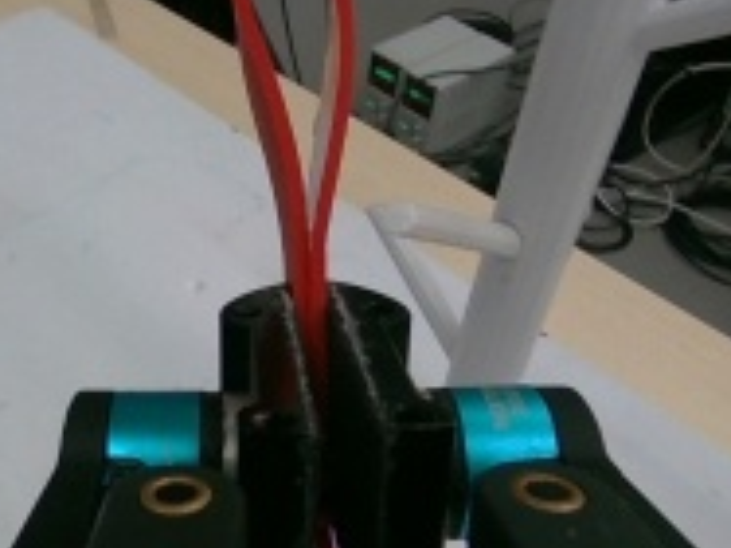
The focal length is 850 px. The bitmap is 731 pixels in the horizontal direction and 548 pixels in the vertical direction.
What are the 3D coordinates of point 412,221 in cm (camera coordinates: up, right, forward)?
(0.9, 0.8, 16.0)

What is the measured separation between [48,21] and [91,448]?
0.514 metres

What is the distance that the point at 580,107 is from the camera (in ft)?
0.583

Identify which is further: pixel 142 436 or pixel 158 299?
pixel 158 299

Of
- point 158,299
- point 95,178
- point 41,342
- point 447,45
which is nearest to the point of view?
point 41,342

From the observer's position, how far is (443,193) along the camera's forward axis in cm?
45.8

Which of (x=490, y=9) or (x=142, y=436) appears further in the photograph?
(x=490, y=9)

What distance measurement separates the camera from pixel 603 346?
38.6 centimetres

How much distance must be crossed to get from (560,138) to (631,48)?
0.075 feet

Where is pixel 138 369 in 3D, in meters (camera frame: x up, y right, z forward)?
(-0.038, -0.091, 0.332)

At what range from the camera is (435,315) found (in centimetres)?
24.7

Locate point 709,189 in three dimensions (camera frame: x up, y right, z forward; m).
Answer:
(0.135, 0.554, 1.521)

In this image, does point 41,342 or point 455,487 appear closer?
point 455,487

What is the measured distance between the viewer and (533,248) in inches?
7.95

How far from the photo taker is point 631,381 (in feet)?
1.223

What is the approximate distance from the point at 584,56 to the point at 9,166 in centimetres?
33.4

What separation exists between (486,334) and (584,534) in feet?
0.518

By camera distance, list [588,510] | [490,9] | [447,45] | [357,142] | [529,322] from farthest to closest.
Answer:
[490,9], [447,45], [357,142], [529,322], [588,510]

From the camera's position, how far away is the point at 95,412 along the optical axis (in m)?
0.087

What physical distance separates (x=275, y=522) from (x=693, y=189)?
1.548 meters

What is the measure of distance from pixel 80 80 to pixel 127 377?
0.756 feet

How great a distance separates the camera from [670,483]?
325mm

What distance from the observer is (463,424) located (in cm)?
8.7
